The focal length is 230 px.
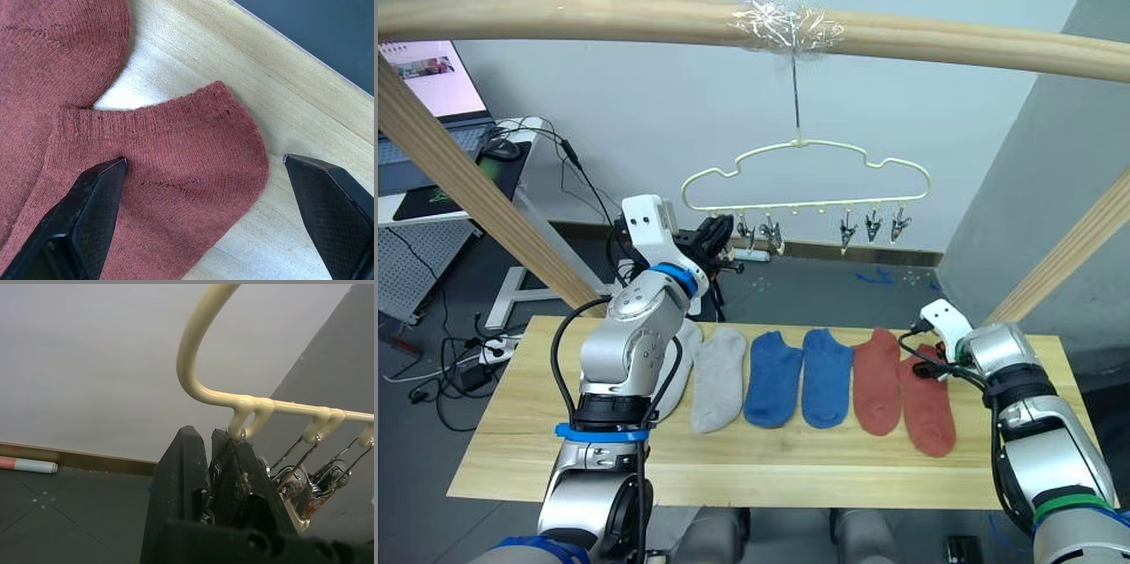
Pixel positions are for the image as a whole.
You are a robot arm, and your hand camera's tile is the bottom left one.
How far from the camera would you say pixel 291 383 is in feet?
2.597

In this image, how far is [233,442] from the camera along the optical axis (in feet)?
0.268

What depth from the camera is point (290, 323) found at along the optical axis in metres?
0.676

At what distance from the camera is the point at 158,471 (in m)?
0.073

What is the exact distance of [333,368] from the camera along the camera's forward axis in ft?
2.242

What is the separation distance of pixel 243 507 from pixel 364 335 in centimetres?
76.7

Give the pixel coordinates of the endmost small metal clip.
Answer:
(292, 484)

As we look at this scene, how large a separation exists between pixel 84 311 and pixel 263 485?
60.7 cm

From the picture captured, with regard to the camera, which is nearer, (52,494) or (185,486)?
(185,486)

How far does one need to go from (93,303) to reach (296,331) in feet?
1.902

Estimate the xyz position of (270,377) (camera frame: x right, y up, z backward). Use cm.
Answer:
(28.5, 15.7, -78.9)

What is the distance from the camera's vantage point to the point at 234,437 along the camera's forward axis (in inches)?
3.33

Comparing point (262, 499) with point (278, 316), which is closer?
point (262, 499)

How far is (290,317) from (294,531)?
0.742 metres

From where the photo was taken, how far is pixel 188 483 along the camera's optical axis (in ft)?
0.209

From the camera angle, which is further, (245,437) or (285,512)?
(245,437)

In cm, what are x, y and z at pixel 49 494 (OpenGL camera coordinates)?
(-50.6, -26.1, -83.9)

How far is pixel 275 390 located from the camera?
83.6 centimetres
